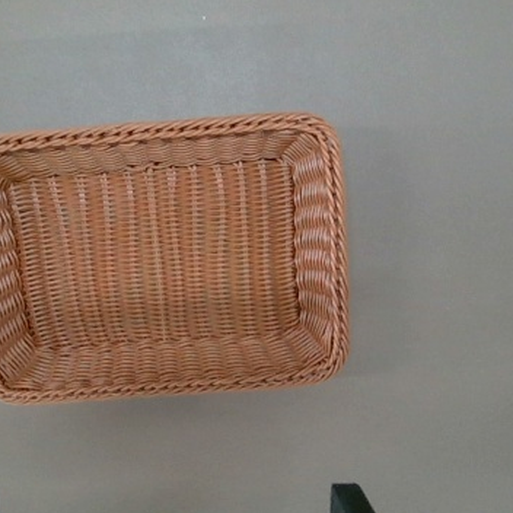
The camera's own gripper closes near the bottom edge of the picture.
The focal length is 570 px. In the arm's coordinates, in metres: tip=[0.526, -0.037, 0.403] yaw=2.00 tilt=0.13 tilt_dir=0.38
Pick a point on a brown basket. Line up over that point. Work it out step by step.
Brown basket: pixel (140, 258)
Where the gripper would land: (193, 257)
Offset right in the picture ≈ -0.051 m
Offset up in the picture ≈ 0.000 m
Picture right, in the arm's axes = (cos(yaw), sin(yaw)) = (cos(2.00), sin(2.00)) = (-0.416, 0.909)
Picture up, in the arm's axes = (-sin(yaw), cos(yaw)) = (-0.909, -0.416)
Move = offset right * picture right + offset up * picture up = -0.051 * (-0.416, 0.909) + 0.000 * (-0.909, -0.416) = (0.021, -0.046) m
New position = tip + move = (0.526, -0.037) + (0.021, -0.046) = (0.547, -0.083) m
Distance to move = sqrt(0.021^2 + (-0.046)^2) = 0.051 m
Lined up before moving (within 0.02 m)? 0.051 >= 0.02, so no
